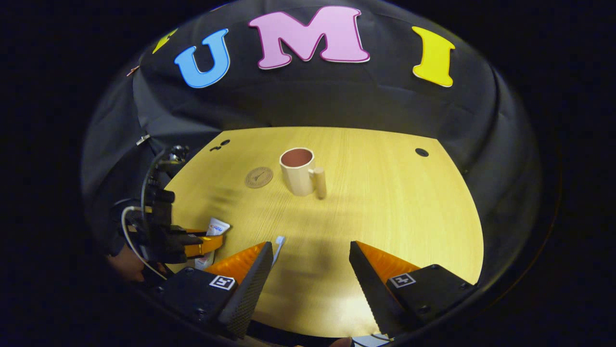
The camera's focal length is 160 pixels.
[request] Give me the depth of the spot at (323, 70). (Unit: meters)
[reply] 0.38
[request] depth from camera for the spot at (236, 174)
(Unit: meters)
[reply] 0.47
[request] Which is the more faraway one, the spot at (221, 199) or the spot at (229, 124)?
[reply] spot at (229, 124)
